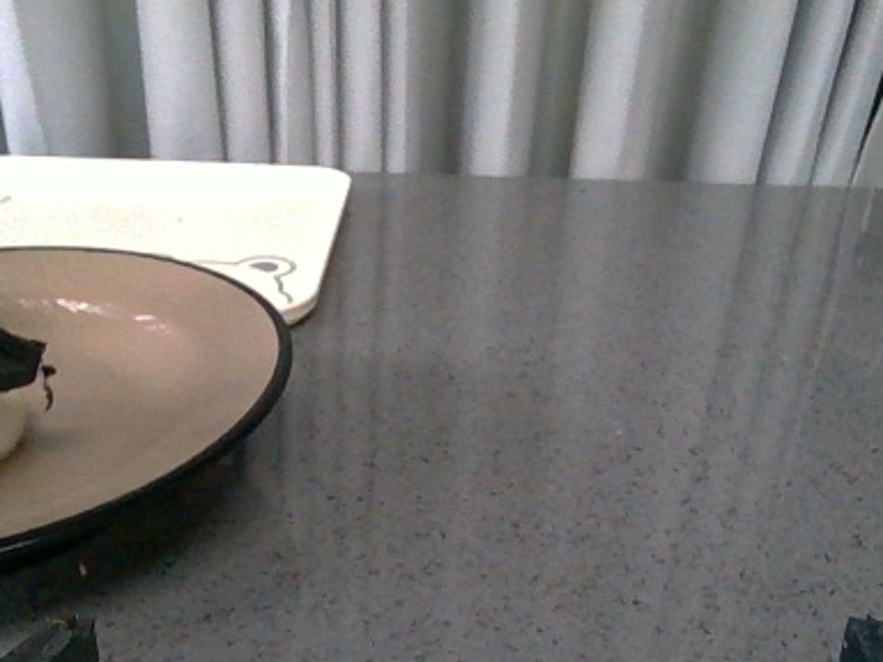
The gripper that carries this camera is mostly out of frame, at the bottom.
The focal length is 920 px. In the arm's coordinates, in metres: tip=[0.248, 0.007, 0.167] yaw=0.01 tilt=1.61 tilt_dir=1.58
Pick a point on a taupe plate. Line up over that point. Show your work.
Taupe plate: at (173, 357)
Where the gripper would land: below the image
Gap right in the image ≈ -0.087 m
Gap up in the image ≈ 0.243 m
Image right, in the arm's axes = (cos(yaw), sin(yaw)) = (cos(0.01), sin(0.01)) = (1.000, 0.010)
Image up, in the arm's axes = (-sin(yaw), cos(yaw)) = (-0.010, 1.000)
Move = gap right × image right + gap up × image up = -0.087 × (1.000, 0.010) + 0.243 × (-0.010, 1.000) = (-0.089, 0.242) m
Goal = tip + move = (0.248, 0.007) + (-0.089, 0.242) = (0.159, 0.249) m
Distance to move = √((-0.089)² + 0.242²) = 0.258 m
Lined up before moving (within 0.02 m)? 0.258 ≥ 0.02, so no
